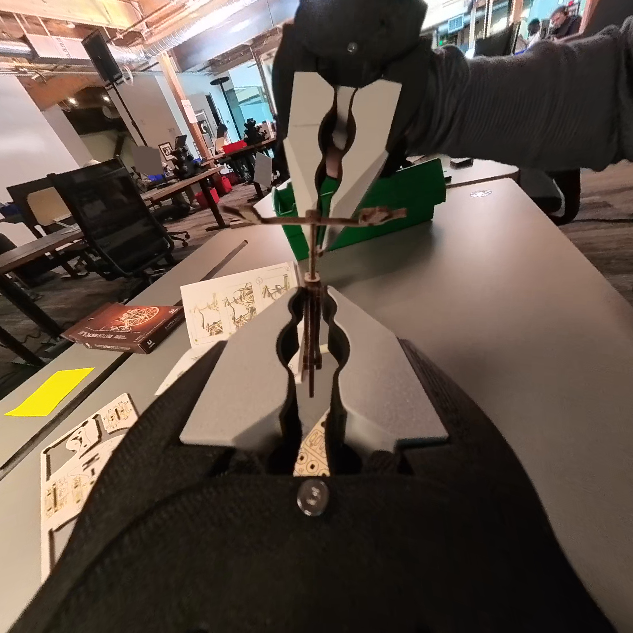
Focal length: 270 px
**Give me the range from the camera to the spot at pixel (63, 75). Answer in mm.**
About 4994 mm.

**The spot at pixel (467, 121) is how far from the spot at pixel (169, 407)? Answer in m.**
That's roughly 0.295 m.

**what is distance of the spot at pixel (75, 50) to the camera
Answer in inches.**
I'd say 173.8 in.

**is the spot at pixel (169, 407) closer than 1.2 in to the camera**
No

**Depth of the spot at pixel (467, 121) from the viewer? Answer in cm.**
22.5 cm.

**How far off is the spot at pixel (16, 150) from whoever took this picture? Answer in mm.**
About 4924 mm.

